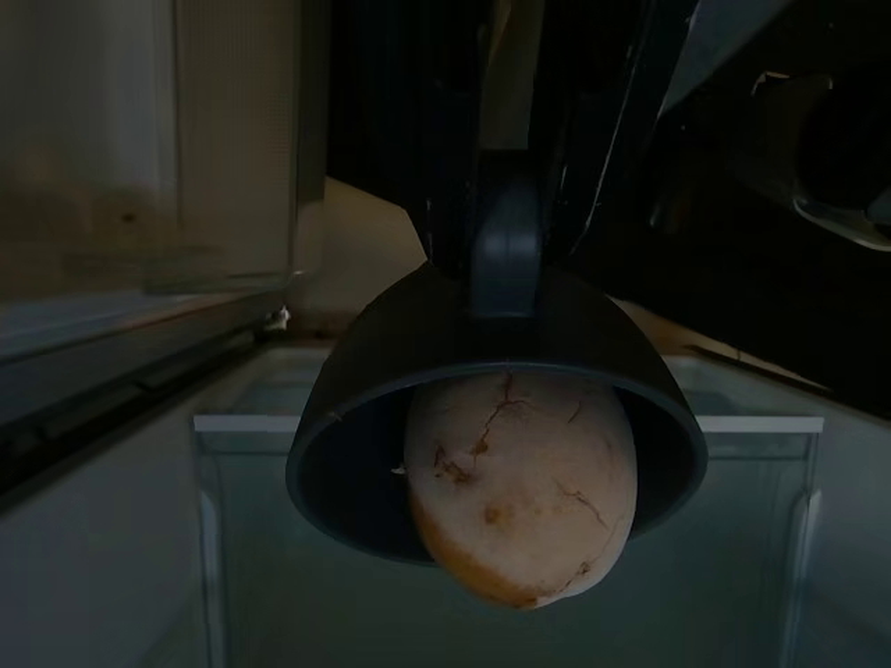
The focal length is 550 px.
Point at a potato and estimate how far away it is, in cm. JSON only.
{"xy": [519, 487], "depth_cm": 9.5}
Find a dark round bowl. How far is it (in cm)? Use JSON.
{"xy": [362, 383], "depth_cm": 9.2}
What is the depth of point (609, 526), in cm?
9.9
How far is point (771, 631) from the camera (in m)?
0.418
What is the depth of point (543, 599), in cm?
10.0
